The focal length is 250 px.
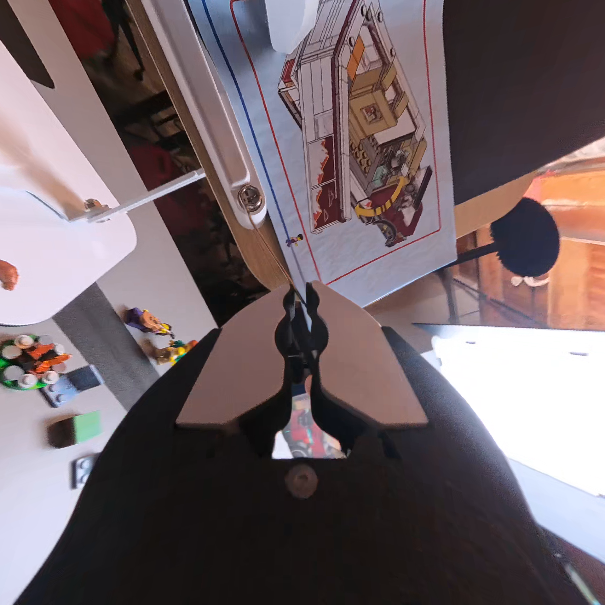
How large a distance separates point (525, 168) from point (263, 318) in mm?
216

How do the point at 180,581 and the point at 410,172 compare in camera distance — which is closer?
the point at 180,581

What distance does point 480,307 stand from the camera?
13.301 feet

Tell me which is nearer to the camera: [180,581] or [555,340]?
[180,581]

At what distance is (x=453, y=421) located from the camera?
0.210ft

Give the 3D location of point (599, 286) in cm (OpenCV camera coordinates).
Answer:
(296.9, -15.9, 254.0)

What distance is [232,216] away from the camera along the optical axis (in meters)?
0.13

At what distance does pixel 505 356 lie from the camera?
368 millimetres

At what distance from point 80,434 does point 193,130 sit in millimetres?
184

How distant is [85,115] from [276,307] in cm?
32.3

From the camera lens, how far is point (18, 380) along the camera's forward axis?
0.14 m

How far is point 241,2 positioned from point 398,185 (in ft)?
0.35

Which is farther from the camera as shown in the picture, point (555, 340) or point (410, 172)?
point (555, 340)

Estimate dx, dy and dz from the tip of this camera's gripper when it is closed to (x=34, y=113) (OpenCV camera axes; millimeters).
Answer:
(-207, -138, 53)

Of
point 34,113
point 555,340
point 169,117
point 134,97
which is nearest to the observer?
point 34,113

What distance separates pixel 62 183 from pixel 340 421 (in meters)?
0.27

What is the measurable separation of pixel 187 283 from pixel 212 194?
2.74m

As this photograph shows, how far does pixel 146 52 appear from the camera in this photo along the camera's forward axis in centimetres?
228.0

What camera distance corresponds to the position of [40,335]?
0.528 feet

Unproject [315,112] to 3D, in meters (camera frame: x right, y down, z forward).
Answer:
(0.006, -0.085, 0.114)

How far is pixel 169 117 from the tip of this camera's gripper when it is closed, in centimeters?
271.6

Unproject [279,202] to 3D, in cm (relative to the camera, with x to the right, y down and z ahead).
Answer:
(-1.1, -5.0, 12.8)

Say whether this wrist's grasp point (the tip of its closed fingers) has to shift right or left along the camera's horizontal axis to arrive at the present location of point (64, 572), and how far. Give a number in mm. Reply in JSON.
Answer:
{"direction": "left", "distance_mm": 39}

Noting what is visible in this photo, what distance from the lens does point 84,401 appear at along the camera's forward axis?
17.4cm

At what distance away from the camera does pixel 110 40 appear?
1.29m

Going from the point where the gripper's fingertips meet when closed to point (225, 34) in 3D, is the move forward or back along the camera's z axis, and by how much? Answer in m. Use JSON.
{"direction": "back", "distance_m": 0.050}

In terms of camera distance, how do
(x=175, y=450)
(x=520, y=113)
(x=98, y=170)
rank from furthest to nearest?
(x=98, y=170) → (x=520, y=113) → (x=175, y=450)
